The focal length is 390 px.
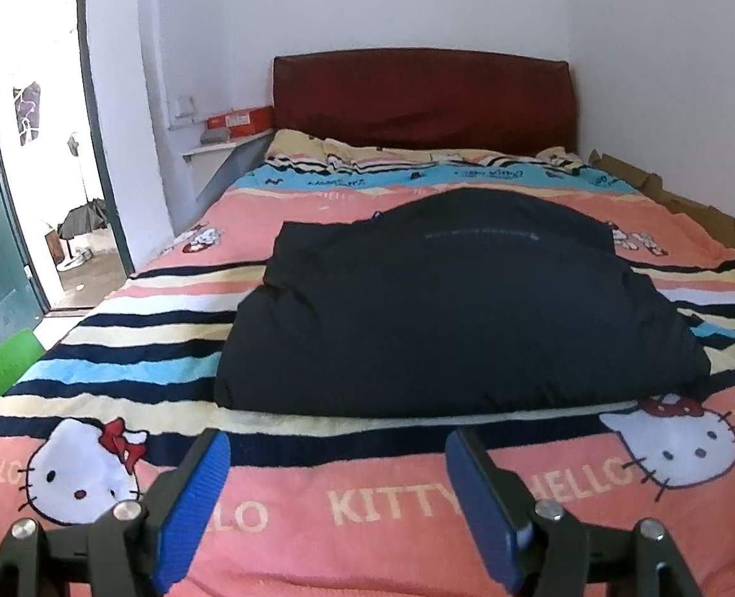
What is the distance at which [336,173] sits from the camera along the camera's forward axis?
1.378m

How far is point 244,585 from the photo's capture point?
195 millimetres

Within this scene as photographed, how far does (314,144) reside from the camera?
5.249 feet

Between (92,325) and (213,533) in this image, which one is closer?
(213,533)

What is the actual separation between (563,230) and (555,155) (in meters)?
1.408

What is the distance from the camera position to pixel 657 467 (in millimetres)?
236

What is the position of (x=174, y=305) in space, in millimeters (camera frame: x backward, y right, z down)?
(-555, -302, 6)

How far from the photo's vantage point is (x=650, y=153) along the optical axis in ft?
3.547

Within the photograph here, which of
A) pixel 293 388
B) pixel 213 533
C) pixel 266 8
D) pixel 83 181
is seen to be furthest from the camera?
pixel 83 181

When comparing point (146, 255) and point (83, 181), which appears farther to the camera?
point (83, 181)

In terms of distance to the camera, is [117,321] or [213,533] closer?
[213,533]

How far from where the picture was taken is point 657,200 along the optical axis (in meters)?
1.049

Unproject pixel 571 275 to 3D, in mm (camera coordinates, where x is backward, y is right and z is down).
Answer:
(-343, 200, -26)

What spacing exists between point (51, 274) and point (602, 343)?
2433 millimetres

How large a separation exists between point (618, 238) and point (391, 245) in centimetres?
73.5

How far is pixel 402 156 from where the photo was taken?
1567 mm

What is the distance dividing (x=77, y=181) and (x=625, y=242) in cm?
303.8

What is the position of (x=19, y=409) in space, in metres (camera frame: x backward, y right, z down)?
(-0.320, -0.431, 0.128)

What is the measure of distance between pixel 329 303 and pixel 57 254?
2.870 meters

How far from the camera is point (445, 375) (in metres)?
0.306

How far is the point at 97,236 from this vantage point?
2185 millimetres

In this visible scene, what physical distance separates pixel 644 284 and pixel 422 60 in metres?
1.570

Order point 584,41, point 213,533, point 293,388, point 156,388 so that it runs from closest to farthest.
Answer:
point 213,533 < point 293,388 < point 156,388 < point 584,41
